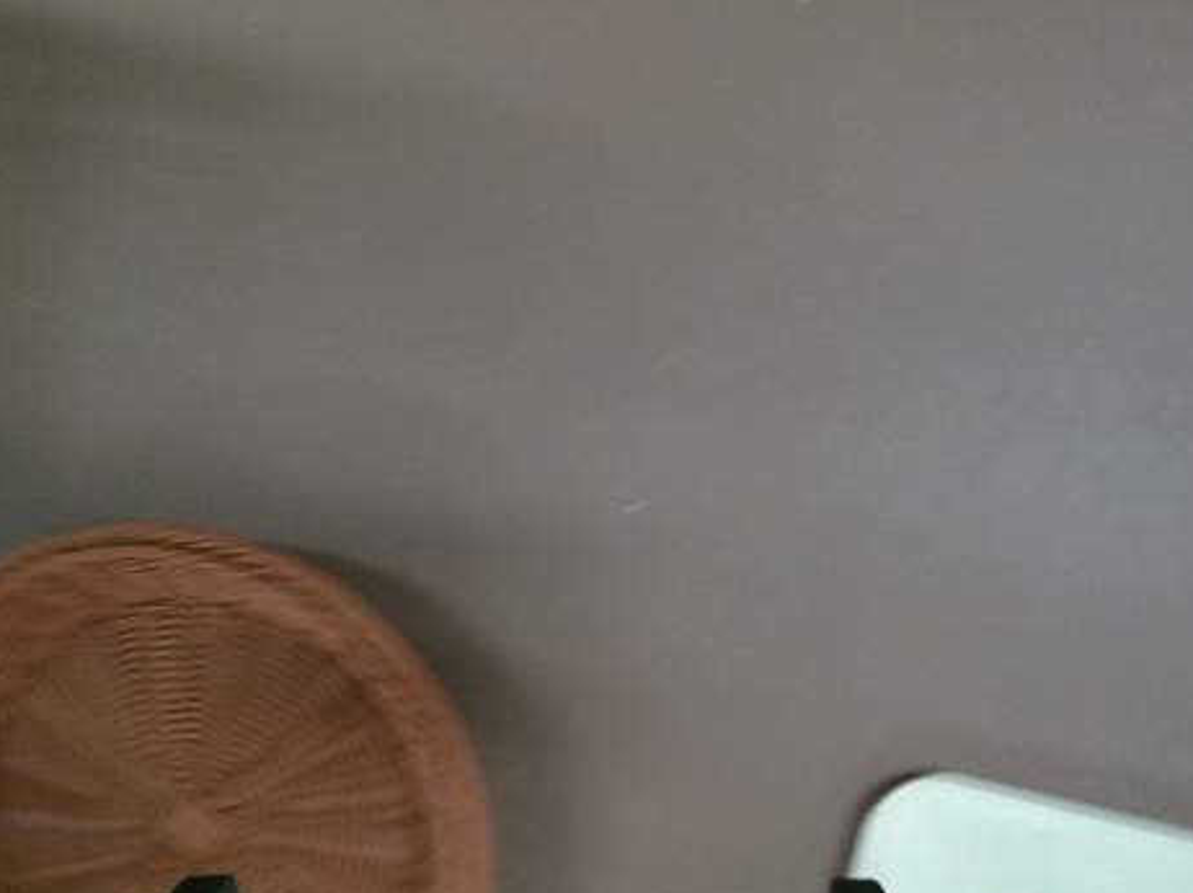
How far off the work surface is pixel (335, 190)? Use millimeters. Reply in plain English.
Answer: Its height is 0 mm.
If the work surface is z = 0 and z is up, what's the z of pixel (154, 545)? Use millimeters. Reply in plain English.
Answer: It's 55 mm up.
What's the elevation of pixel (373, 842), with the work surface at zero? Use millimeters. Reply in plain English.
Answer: Its height is 16 mm.
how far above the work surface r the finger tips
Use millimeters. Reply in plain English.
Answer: The drop is 304 mm.
